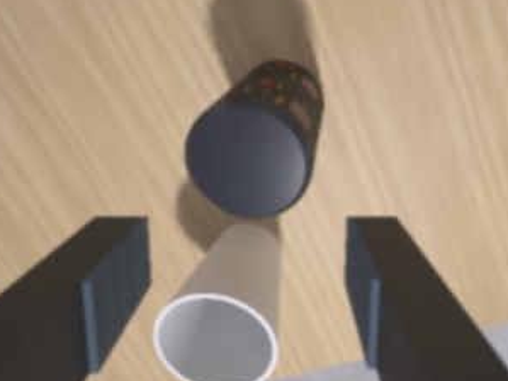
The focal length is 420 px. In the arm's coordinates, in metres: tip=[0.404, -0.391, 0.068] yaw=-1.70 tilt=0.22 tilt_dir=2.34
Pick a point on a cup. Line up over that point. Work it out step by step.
Cup: pixel (220, 327)
Going straight down, the gripper lands at: (285, 149)
Offset right in the image ≈ -0.059 m
Offset up in the image ≈ -0.176 m
Image right, in the arm's axes = (cos(yaw), sin(yaw)) = (cos(-1.70), sin(-1.70)) = (-0.129, -0.992)
Image up, in the arm's axes = (-sin(yaw), cos(yaw)) = (0.992, -0.129)
Move = offset right × image right + offset up × image up = -0.059 × (-0.129, -0.992) + (-0.176) × (0.992, -0.129) = (-0.167, 0.081) m
Goal = tip + move = (0.404, -0.391) + (-0.167, 0.081) = (0.237, -0.310) m
Distance to move = √((-0.167)² + 0.081²) = 0.186 m
Lined up already (within 0.02 m)? 0.186 ≥ 0.02, so no
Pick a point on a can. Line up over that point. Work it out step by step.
Can: pixel (257, 142)
Going straight down, the gripper lands at: (285, 149)
Offset right in the image ≈ -0.014 m
Offset up in the image ≈ 0.003 m
Image right, in the arm's axes = (cos(yaw), sin(yaw)) = (cos(-1.70), sin(-1.70)) = (-0.129, -0.992)
Image up, in the arm's axes = (-sin(yaw), cos(yaw)) = (0.992, -0.129)
Move = offset right × image right + offset up × image up = -0.014 × (-0.129, -0.992) + 0.003 × (0.992, -0.129) = (0.005, 0.014) m
Goal = tip + move = (0.404, -0.391) + (0.005, 0.014) = (0.409, -0.377) m
Distance to move = √(0.005² + 0.014²) = 0.015 m
Lined up already (within 0.02 m)? 0.015 < 0.02, so yes
